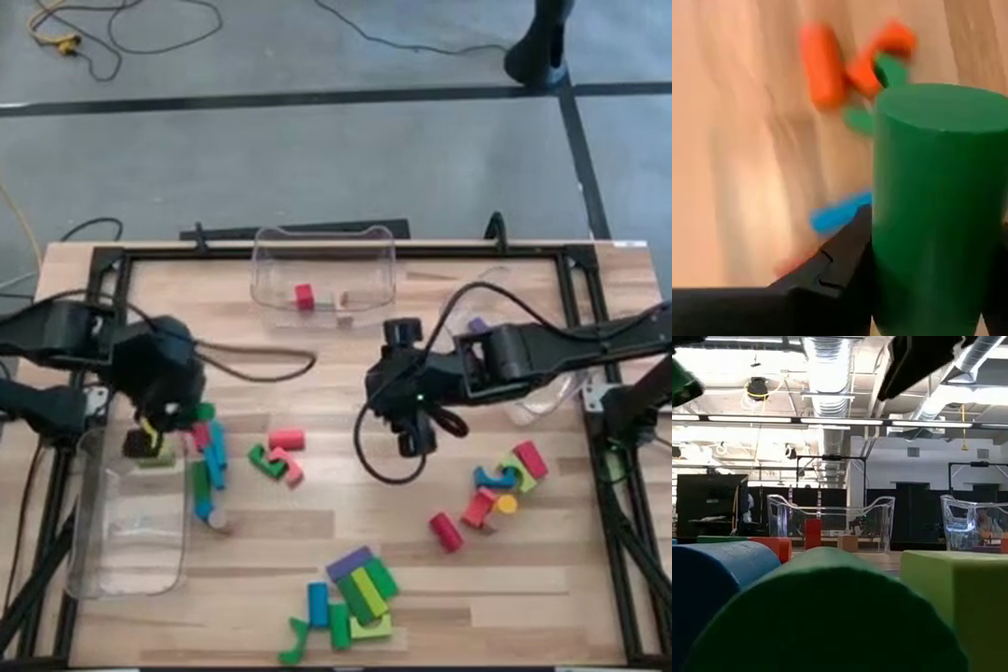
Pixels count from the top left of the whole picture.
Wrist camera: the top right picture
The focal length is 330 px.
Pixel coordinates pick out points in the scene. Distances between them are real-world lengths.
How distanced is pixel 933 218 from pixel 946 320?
2.9 cm

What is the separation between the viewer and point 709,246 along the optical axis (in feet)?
0.912

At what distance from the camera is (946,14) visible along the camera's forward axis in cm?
29.5

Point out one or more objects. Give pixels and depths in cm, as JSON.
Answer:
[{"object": "green cylinder", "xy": [943, 193], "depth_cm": 6.1}]

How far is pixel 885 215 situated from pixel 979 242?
0.021 metres

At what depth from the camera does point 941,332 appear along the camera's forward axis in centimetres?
7.7

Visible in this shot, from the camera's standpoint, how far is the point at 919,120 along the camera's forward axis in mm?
61

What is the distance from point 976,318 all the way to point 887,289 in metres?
0.026

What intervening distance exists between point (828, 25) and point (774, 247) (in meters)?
0.196

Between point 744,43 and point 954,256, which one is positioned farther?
point 744,43

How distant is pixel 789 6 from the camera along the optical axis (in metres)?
0.298

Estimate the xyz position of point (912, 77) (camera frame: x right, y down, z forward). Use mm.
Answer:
(65, -80, 289)

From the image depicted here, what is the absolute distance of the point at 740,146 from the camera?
11.25 inches

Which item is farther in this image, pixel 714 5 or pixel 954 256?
pixel 714 5

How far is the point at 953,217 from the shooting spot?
63 millimetres

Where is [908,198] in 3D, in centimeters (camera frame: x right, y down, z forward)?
(1.4, 0.6, 6.5)

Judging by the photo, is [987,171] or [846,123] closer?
[987,171]

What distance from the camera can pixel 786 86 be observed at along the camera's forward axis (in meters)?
0.290
